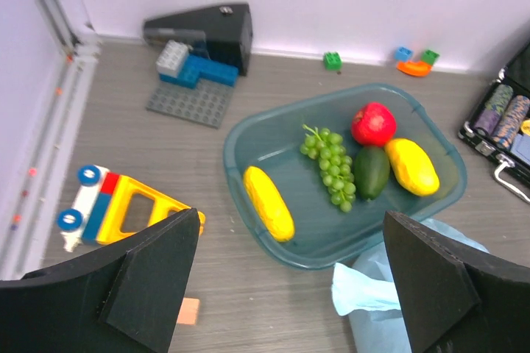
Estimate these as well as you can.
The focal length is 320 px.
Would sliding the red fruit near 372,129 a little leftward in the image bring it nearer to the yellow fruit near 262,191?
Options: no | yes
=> yes
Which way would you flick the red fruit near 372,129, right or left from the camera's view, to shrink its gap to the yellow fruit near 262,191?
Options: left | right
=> left
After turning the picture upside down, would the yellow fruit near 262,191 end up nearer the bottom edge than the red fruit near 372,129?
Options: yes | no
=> no
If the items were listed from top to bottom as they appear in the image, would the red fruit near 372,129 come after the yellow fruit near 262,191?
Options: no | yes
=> no
